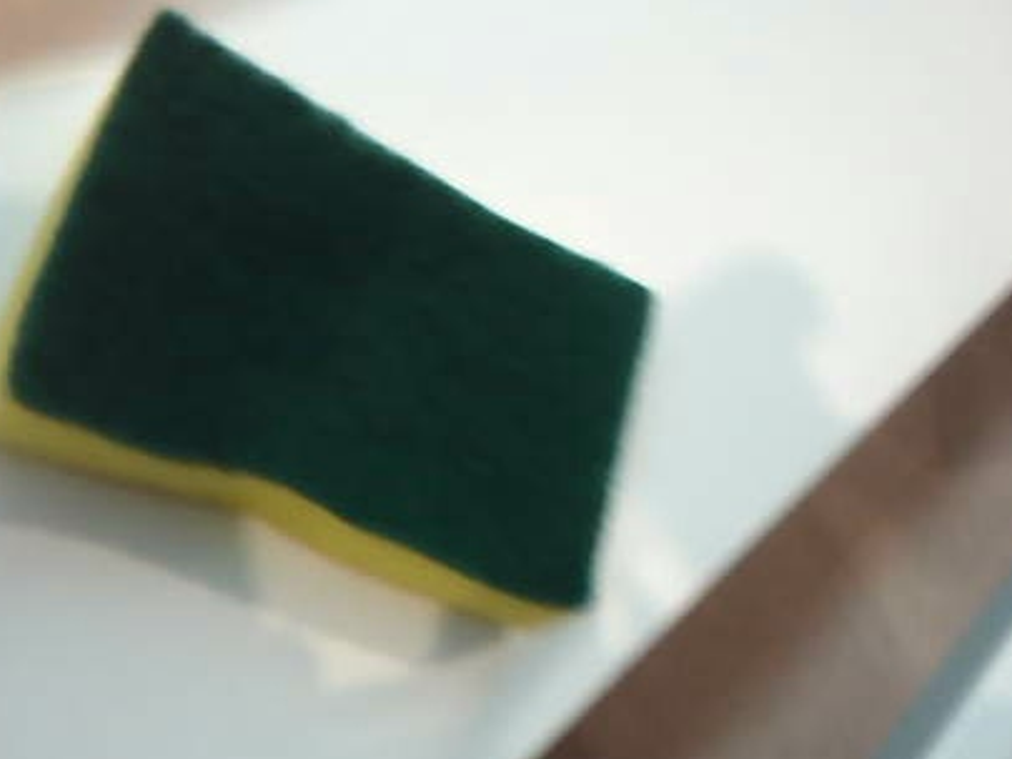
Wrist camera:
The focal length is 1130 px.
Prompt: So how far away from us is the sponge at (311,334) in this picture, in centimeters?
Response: About 18.5 centimeters.

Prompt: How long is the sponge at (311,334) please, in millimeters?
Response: Approximately 101 millimeters.

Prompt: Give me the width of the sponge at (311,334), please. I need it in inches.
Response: I'd say 2.7 inches.

